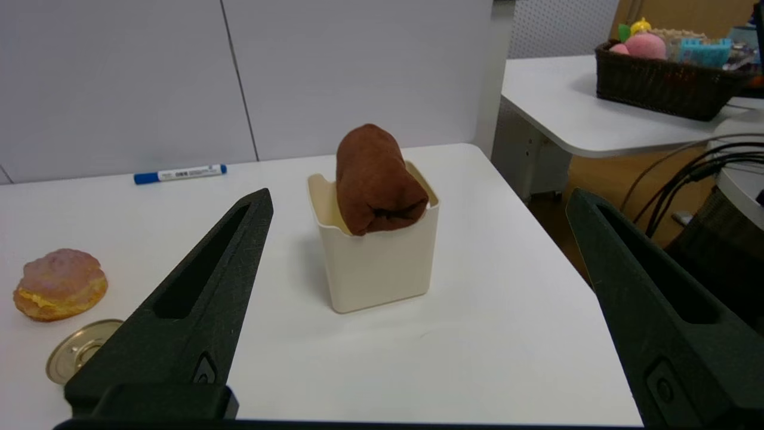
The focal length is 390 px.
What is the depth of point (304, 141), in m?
0.68
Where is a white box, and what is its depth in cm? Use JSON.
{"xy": [382, 263], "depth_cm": 37.9}
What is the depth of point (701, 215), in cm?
127.9
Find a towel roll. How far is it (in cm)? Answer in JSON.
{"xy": [376, 180], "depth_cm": 33.0}
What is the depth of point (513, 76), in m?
1.05
